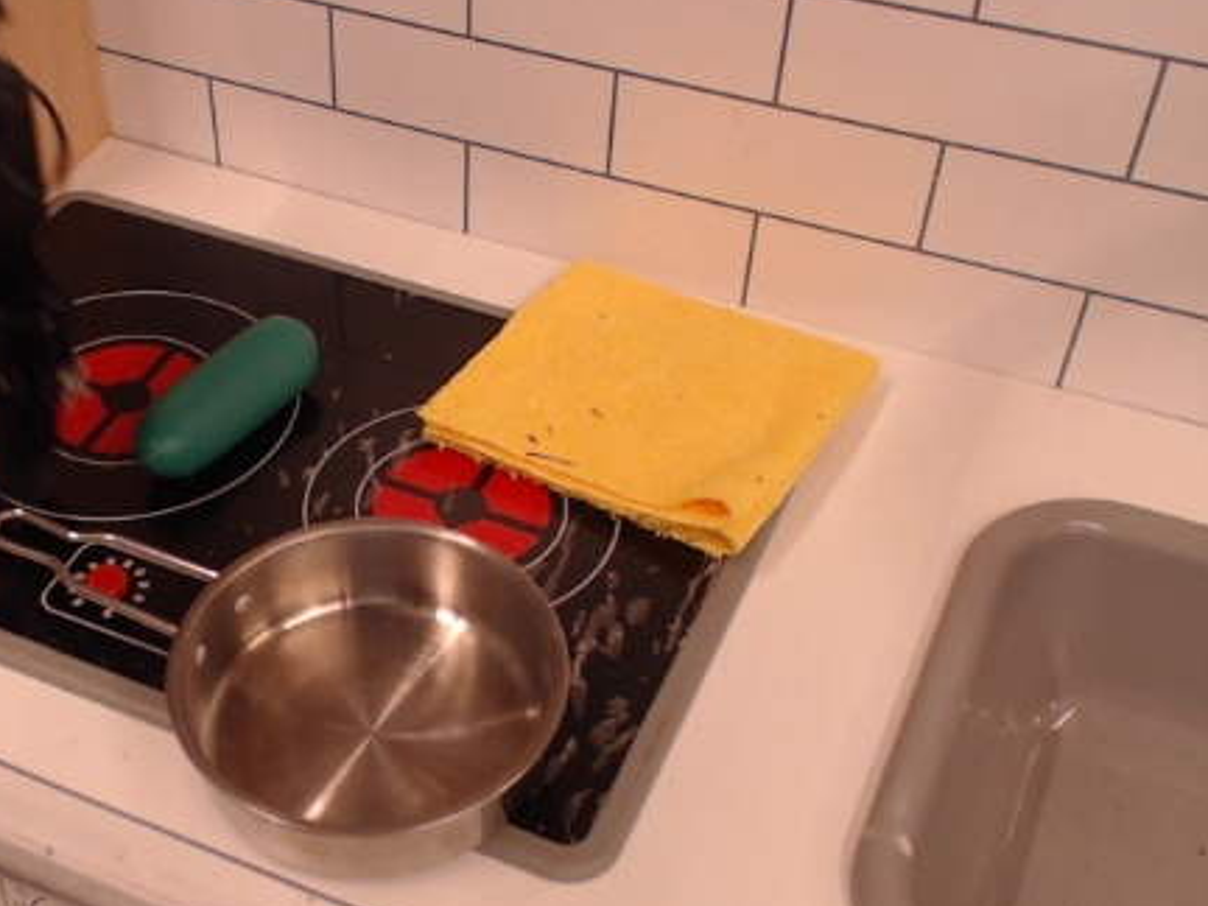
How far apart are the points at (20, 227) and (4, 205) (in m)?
0.01
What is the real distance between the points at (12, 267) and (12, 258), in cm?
0.4
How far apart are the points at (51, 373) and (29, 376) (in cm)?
0.9
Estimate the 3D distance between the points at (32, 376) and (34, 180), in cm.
5.6
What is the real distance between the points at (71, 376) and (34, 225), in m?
0.05
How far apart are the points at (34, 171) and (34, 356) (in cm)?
5.3
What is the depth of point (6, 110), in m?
0.45
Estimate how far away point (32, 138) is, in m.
0.46
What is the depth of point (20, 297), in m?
0.44
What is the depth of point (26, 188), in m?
0.47
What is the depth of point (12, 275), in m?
0.45
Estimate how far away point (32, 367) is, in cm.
45.3
